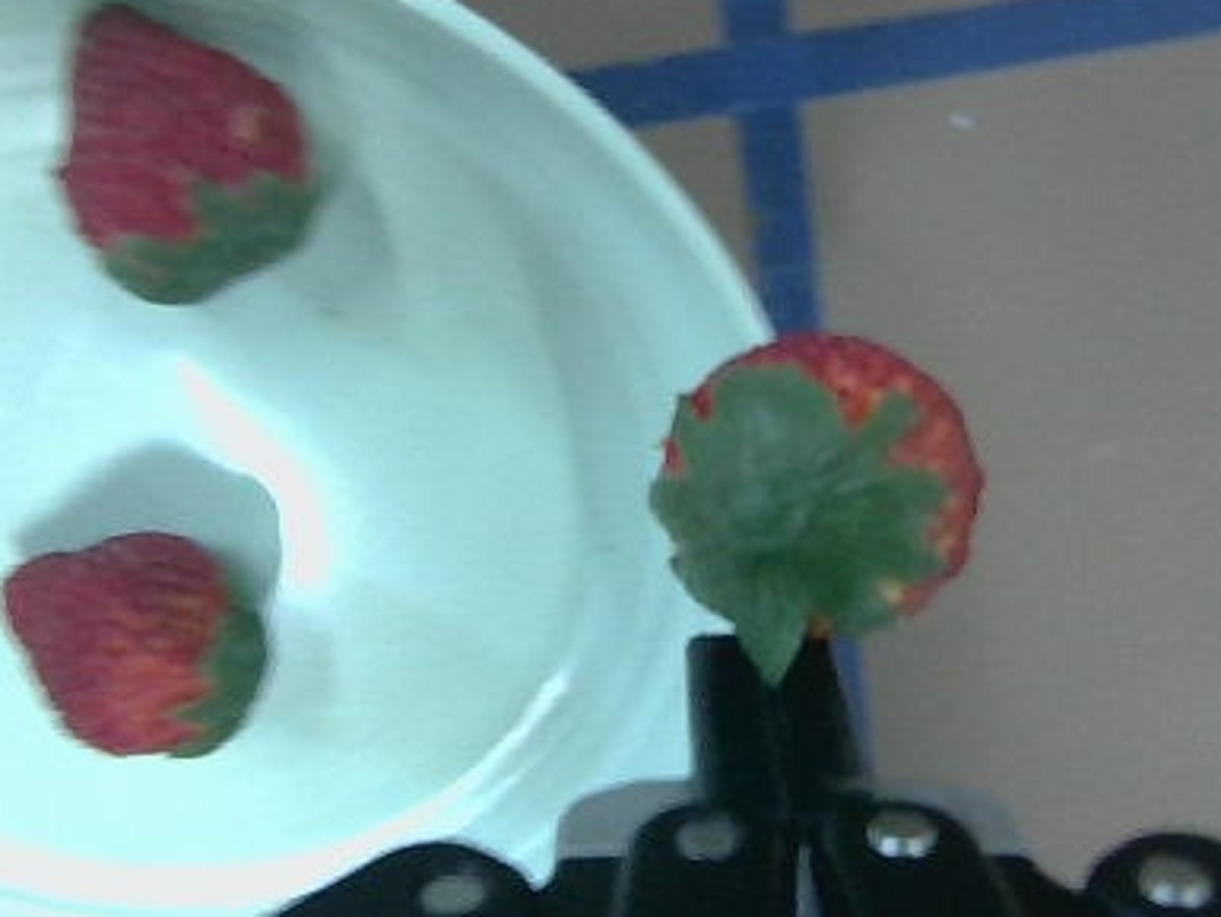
Suppose the strawberry @ (819, 480) gets nudged to the right in the picture; would it end up more centred?

no

In a per-half count of items, which half's total, right or left, does the strawberry @ (819, 480) not add to?

left

